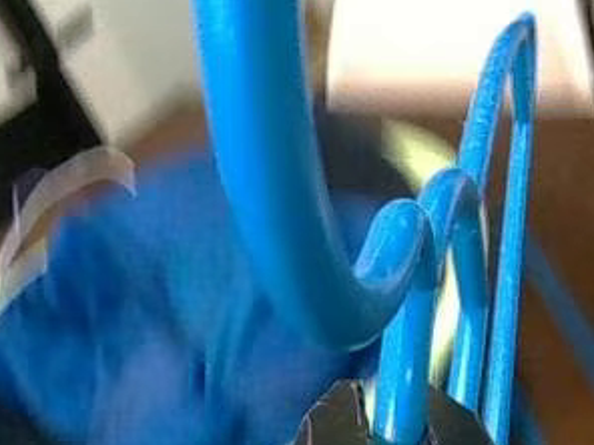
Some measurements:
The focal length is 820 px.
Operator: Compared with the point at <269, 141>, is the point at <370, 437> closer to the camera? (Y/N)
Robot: N
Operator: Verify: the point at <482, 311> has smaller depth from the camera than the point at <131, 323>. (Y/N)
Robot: Y
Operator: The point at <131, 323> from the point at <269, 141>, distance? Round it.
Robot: roughly 40 cm
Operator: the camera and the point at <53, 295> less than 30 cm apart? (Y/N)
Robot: N
